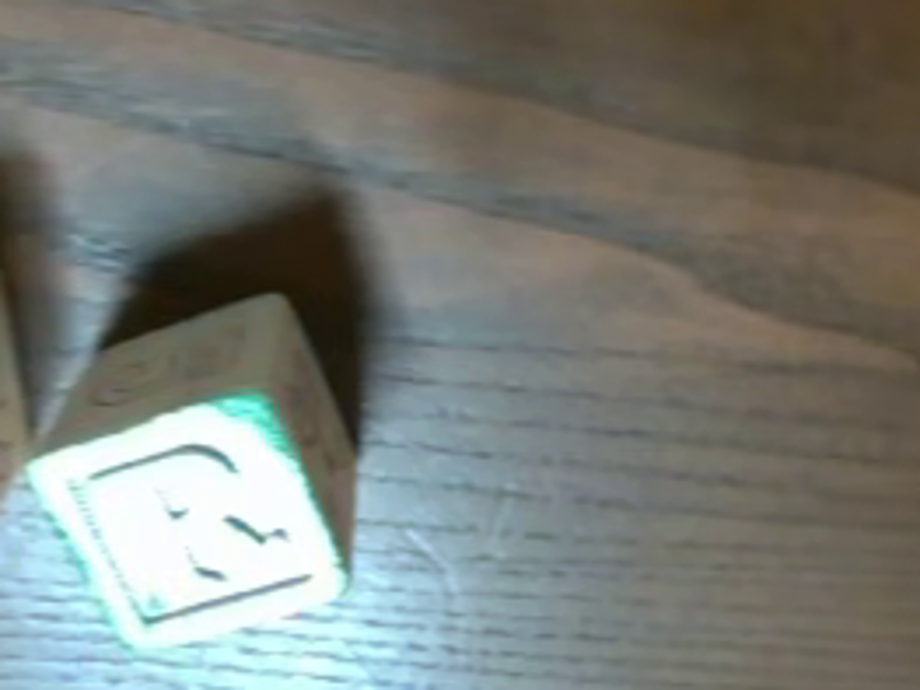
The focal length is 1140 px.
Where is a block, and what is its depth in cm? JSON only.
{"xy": [190, 471], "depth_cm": 12.9}
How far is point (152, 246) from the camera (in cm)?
14.9
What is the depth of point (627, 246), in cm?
14.9
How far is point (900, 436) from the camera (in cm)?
16.1
